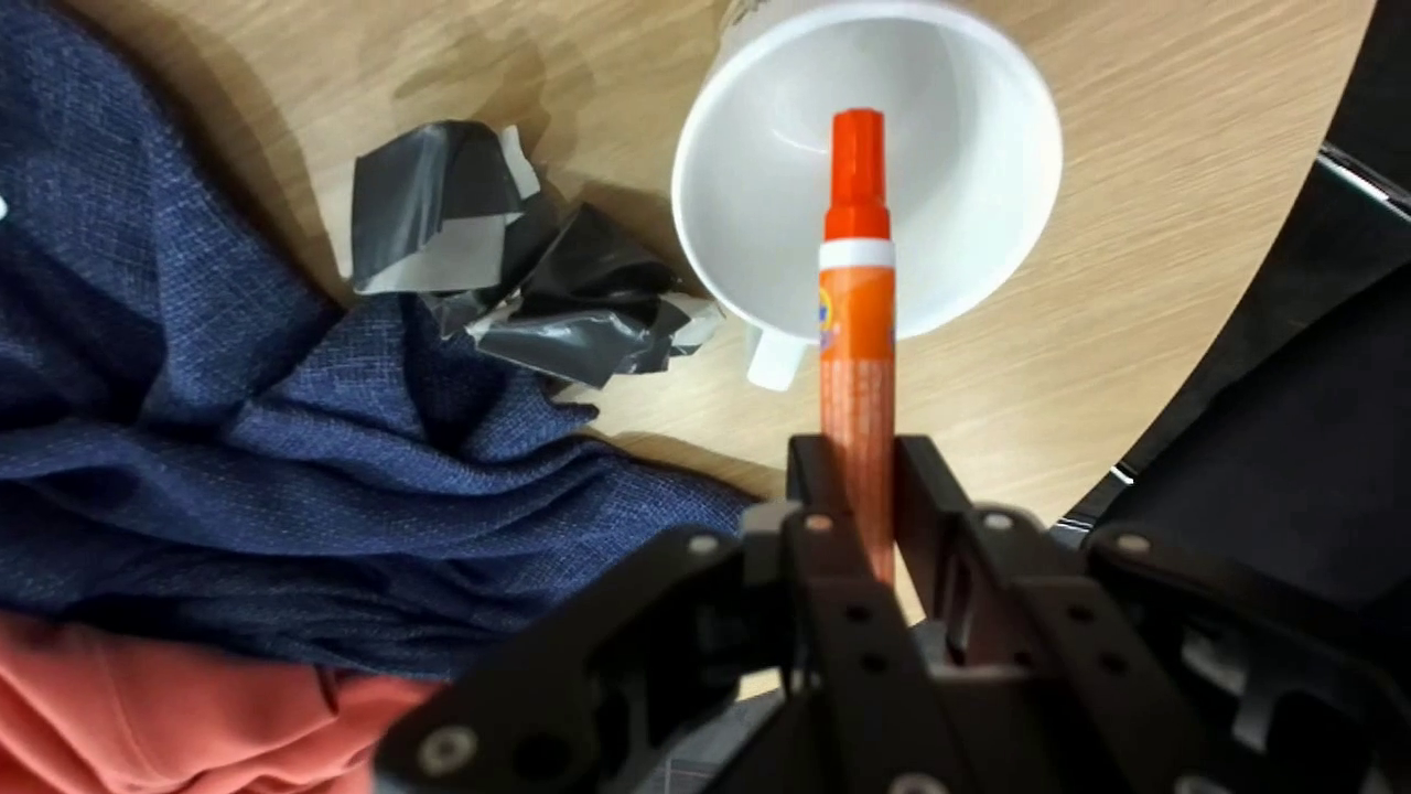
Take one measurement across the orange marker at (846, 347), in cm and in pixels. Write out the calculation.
Actual size ≈ 1.5 cm
Endpoints: (820, 347), (894, 347)
Size in pixels = 894 − 820 = 74 px
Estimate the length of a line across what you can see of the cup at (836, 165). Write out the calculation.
Actual size ≈ 9.0 cm
Endpoints: (675, 230), (1045, 82)
Size in pixels = √((1045 − 675)² + (230 − 82)²) = 399 px
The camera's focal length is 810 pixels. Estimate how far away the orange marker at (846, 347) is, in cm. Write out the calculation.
Distance from the camera = focal length × actual size / size in pixels = 810 × 1.5 / 74 = 16.4 cm
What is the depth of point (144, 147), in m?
0.283
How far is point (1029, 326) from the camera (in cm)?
34.2
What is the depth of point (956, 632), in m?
0.131
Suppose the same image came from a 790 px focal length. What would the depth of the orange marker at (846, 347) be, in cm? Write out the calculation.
Distance from the camera = focal length × actual size / size in pixels = 790 × 1.5 / 74 = 16.0 cm
